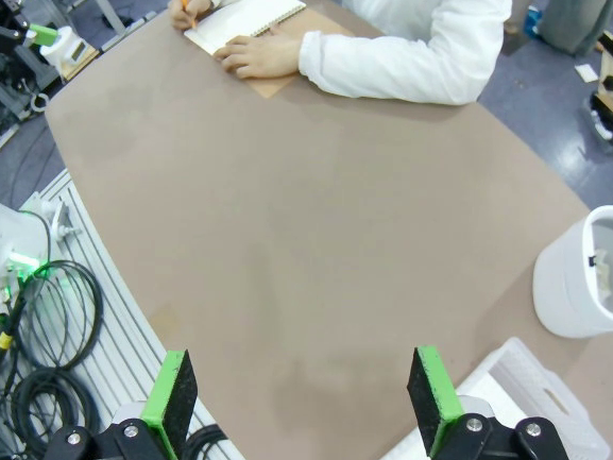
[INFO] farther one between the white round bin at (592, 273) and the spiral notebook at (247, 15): the spiral notebook
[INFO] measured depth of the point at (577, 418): 0.326 m
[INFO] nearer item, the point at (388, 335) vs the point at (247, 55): the point at (388, 335)
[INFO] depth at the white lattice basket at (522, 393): 0.400 m
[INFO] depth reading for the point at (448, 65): 0.497 m
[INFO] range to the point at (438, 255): 0.481 m
